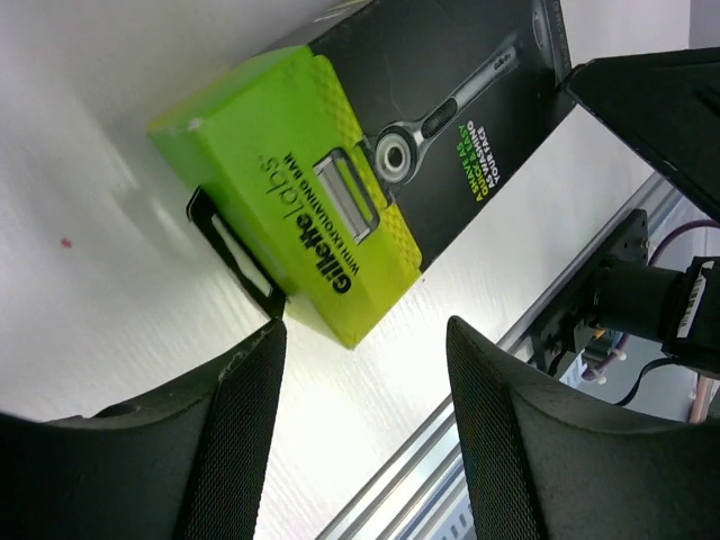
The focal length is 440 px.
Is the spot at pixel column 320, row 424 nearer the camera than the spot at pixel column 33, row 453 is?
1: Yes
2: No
2
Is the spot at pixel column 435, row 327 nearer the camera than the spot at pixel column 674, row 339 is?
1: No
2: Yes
2
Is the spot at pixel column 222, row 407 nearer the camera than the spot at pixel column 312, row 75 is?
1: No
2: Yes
2
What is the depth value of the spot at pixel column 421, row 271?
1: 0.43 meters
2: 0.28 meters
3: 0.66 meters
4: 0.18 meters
4
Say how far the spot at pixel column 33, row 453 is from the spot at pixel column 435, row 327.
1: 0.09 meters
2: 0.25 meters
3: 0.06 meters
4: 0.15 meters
2
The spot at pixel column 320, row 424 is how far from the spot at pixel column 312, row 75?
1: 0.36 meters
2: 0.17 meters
2
